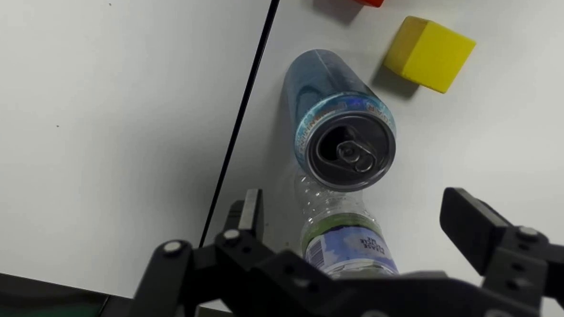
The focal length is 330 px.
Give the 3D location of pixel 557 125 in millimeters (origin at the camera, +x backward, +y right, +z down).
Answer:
(-373, 317, -38)

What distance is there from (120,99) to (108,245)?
210 mm

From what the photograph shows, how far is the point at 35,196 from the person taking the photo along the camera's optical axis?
1.304 ft

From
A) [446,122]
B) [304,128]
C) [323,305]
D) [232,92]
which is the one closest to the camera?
[323,305]

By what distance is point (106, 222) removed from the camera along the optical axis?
0.419m

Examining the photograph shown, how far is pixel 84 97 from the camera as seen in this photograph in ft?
1.125

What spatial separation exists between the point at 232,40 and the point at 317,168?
0.185 m

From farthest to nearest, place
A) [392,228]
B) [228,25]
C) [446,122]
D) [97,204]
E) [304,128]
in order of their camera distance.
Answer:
1. [392,228]
2. [97,204]
3. [446,122]
4. [228,25]
5. [304,128]

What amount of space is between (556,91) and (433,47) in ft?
0.602

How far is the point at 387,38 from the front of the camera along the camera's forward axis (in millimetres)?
323

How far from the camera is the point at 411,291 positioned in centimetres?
8.2

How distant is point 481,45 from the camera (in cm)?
32.9

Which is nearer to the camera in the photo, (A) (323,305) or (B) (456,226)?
(A) (323,305)

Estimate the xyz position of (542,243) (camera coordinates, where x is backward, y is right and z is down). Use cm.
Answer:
(-10.9, 8.8, 2.9)

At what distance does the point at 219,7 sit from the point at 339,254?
244mm

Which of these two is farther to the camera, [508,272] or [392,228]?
[392,228]

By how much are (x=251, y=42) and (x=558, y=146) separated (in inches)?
14.92

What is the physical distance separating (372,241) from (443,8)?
0.766 ft

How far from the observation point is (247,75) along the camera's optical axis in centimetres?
33.6

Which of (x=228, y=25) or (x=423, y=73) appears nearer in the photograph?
(x=423, y=73)

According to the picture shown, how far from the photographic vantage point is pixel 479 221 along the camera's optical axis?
130 mm

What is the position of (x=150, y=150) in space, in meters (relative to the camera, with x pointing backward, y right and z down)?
(-0.373, -0.150, -0.009)

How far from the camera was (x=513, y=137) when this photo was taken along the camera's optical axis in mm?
379
